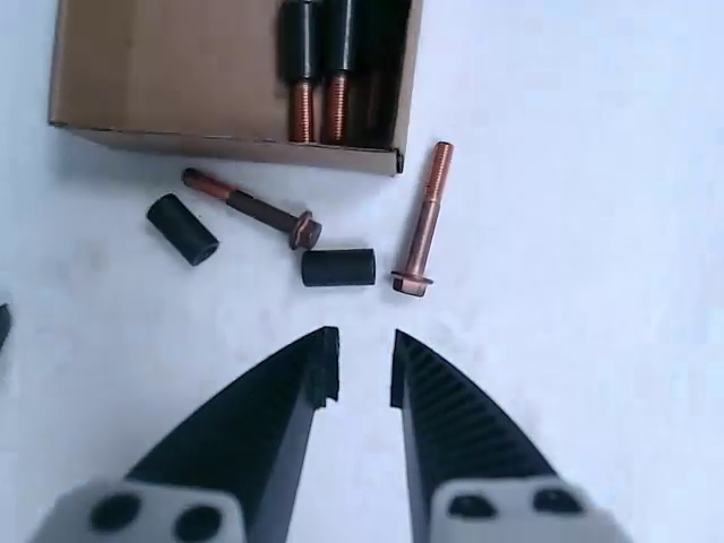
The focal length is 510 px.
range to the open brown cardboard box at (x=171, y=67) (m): 0.263
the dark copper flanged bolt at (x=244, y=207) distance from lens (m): 0.251
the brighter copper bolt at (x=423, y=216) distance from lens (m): 0.247
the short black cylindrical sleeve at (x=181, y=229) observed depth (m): 0.248
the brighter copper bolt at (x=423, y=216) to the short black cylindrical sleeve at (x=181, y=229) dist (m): 0.117
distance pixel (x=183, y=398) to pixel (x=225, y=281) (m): 0.065
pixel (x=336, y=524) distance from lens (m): 0.259
